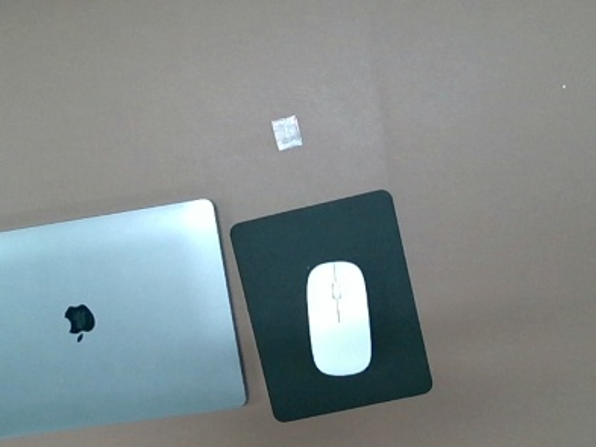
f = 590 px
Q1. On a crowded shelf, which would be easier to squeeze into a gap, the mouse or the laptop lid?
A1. the mouse

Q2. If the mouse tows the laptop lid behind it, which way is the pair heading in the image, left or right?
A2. right

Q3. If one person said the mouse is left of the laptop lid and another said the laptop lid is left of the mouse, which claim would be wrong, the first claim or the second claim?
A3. the first claim

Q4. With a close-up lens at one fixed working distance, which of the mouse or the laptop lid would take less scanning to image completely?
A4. the mouse

